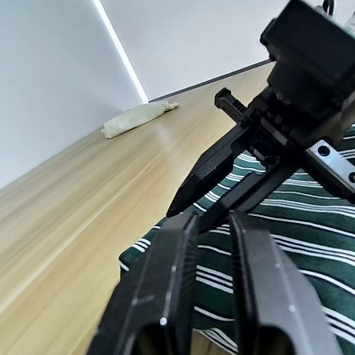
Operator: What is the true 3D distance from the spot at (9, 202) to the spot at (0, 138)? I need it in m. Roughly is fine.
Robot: About 0.23 m apart.
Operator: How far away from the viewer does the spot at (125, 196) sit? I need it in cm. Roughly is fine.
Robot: Maybe 34 cm.
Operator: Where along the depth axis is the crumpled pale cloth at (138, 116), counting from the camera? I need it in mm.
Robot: 675 mm from the camera.
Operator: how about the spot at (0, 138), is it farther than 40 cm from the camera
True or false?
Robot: true
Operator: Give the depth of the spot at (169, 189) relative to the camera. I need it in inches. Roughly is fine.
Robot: About 12 in.
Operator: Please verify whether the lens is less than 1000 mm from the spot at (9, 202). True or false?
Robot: true
